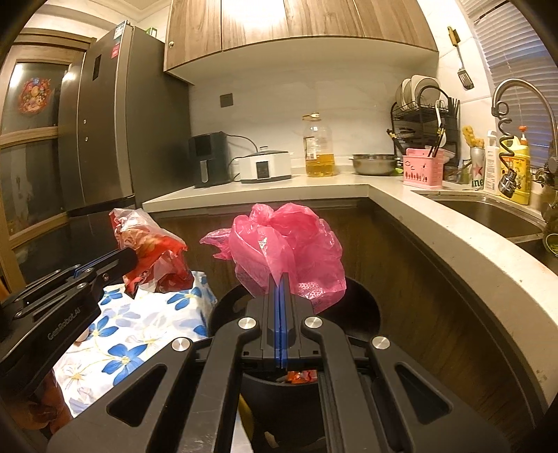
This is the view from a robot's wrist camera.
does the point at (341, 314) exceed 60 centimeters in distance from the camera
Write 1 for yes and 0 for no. 0
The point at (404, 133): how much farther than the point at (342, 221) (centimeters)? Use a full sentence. Along the optical axis, the point at (404, 133) lies beyond the point at (342, 221) by 22.9 centimeters.
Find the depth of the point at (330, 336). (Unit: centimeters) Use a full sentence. Measured from the camera, the point at (330, 336) is 7.1 centimeters away.
